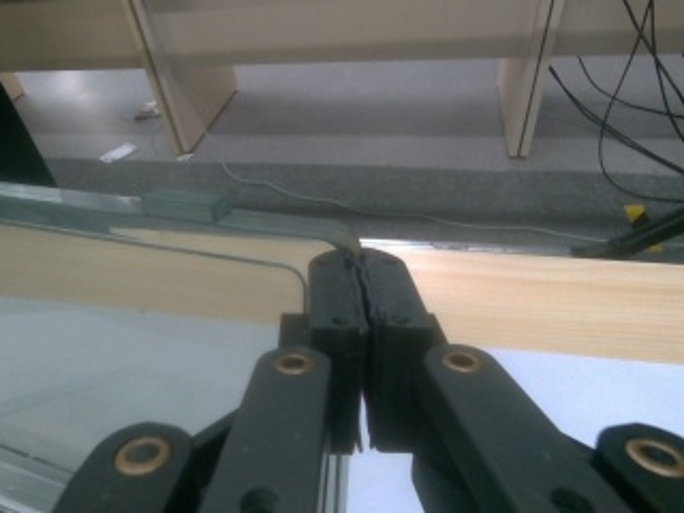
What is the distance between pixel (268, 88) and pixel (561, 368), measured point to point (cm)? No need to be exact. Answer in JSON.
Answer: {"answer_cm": 211}
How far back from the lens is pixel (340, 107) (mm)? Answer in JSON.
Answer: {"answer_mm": 1948}
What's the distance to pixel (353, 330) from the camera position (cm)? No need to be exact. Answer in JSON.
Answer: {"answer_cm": 8}
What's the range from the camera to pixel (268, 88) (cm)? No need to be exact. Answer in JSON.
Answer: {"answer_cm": 213}
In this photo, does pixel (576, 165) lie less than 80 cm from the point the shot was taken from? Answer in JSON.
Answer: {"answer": false}
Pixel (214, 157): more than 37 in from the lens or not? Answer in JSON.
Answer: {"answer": true}
